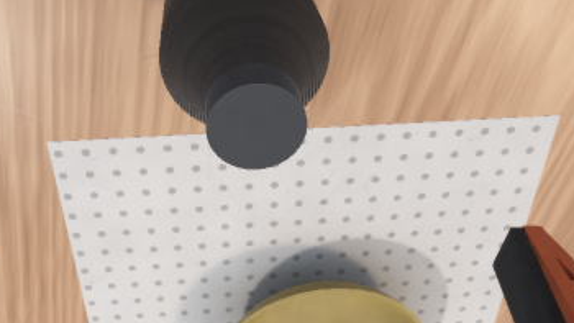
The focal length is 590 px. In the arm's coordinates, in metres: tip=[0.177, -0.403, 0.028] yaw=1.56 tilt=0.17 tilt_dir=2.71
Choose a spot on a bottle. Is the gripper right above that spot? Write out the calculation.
Bottle: pixel (241, 38)
Where the gripper would land: (221, 62)
Offset right in the picture ≈ 0.007 m
Offset up in the picture ≈ 0.006 m
Picture right, in the arm's axes = (cos(yaw), sin(yaw)) = (cos(1.56), sin(1.56)) = (0.011, 1.000)
Picture up, in the arm's axes = (-sin(yaw), cos(yaw)) = (-1.000, 0.011)
Move = offset right × picture right + offset up × picture up = 0.007 × (0.011, 1.000) + 0.006 × (-1.000, 0.011) = (-0.006, 0.007) m
Target = tip + move = (0.177, -0.403) + (-0.006, 0.007) = (0.171, -0.396) m
Length of the move = √((-0.006)² + 0.007²) = 0.009 m
Lined up (within 0.02 m)? 0.009 < 0.02, so yes
